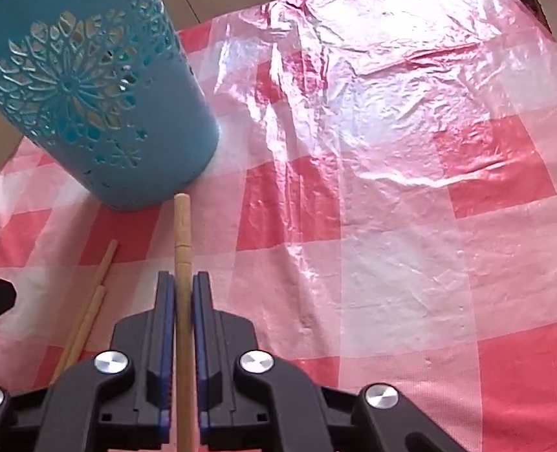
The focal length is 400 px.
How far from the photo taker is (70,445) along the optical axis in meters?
0.05

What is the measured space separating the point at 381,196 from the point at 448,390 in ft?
0.32

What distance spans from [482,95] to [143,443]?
0.761 feet

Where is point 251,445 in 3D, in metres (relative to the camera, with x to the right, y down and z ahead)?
(-0.003, 0.046, 0.074)

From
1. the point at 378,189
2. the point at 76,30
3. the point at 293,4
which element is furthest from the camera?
the point at 293,4

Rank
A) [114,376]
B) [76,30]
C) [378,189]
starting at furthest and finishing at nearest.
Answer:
[378,189] > [76,30] > [114,376]

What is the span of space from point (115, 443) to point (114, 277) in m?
0.16

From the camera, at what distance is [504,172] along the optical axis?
0.17m

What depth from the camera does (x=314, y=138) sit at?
23.0 centimetres

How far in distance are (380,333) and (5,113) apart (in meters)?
0.21

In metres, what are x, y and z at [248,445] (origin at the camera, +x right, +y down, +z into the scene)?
(-0.004, 0.046, 0.074)

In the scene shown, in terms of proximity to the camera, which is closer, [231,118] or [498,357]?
[498,357]

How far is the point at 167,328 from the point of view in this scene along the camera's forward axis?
0.10 meters

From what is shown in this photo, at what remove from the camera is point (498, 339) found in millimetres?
133

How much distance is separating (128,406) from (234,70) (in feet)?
0.93

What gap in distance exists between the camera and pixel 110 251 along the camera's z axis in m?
0.23

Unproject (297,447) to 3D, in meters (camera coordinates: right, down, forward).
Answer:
(0.005, 0.038, 0.062)

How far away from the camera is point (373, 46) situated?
0.26 meters

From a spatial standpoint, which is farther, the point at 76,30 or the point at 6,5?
the point at 76,30

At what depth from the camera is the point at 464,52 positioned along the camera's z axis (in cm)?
22.8

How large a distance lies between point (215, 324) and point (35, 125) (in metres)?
0.16

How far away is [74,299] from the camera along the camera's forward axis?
0.705 feet

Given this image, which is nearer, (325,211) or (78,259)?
(325,211)
